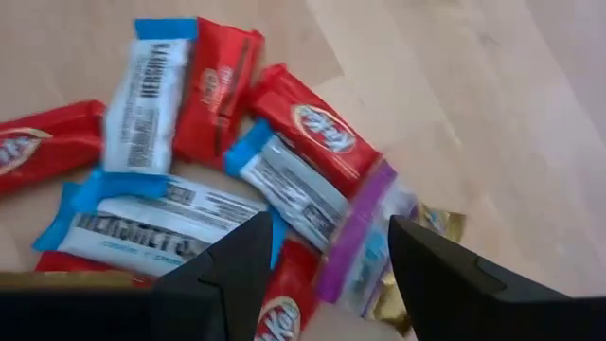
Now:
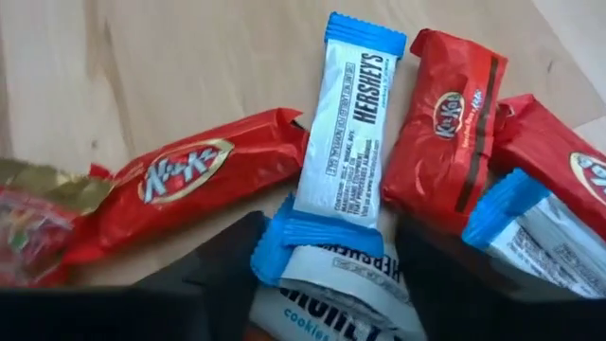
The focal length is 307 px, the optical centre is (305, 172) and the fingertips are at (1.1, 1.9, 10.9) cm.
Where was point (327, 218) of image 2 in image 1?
[124, 172]
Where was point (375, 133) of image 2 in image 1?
[158, 104]
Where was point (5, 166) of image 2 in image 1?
out of view
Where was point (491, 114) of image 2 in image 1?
[240, 82]
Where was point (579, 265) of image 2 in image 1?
[296, 179]
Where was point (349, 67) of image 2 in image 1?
[140, 59]
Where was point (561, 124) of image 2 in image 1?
[300, 84]
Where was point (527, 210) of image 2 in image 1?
[263, 147]
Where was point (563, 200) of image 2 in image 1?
[288, 137]
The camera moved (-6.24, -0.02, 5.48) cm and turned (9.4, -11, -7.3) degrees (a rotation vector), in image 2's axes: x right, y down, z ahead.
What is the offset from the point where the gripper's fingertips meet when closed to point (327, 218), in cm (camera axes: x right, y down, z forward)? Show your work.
In image 1: (124, 172)
Lens distortion: small
With the camera's turn undone = (124, 172) rotated by (-9.4, 11, 7.3) degrees = (193, 203)
Parallax in x = 193 - 327 = -134 px
Pixels from centre = 193 - 305 = -112 px
Depth = (focal length × move right - pixels from centre × move ahead) / parallax = (307 × (-6.24) - (-112) × 5.48) / (-134) = (-1915.68 - (-613.76)) / (-134) = -1301.92 / (-134) = 9.7 cm
Right of the camera = (x - centre x) × depth / focal length = (327 - 305) × 9.7 / 307 = 0.7 cm
Down from the camera = (y - centre y) × depth / focal length = (218 - 172) × 9.7 / 307 = 1.5 cm
From the fingertips = (right, down, depth) - fingertips = (0.7, 1.5, 9.7) - (1.1, 1.9, 10.9) = (-0.4, -0.4, -1.2) cm
Between the fingers? yes
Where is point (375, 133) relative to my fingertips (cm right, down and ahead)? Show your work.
In image 1: (158, 104)
Lens distortion: small
With the camera's turn undone = (158, 104) rotated by (-9.4, 11, 7.3) degrees = (233, 145)
Parallax in x = 233 - 375 = -142 px
Pixels from centre = 233 - 305 = -72 px
Depth = (focal length × move right - pixels from centre × move ahead) / parallax = (307 × (-6.24) - (-72) × 5.48) / (-142) = (-1915.68 - (-394.56)) / (-142) = -1521.12 / (-142) = 10.7 cm
Right of the camera = (x - centre x) × depth / focal length = (375 - 305) × 10.7 / 307 = 2.4 cm
Down from the camera = (y - centre y) × depth / focal length = (133 - 172) × 10.7 / 307 = -1.4 cm
From the fingertips = (right, down, depth) - fingertips = (2.4, -1.4, 10.7) - (1.1, 1.9, 10.9) = (1.3, -3.3, -0.2) cm
Between the fingers? no
